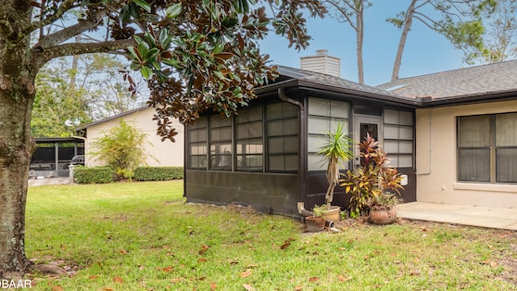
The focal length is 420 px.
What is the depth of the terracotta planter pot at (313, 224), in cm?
652.3
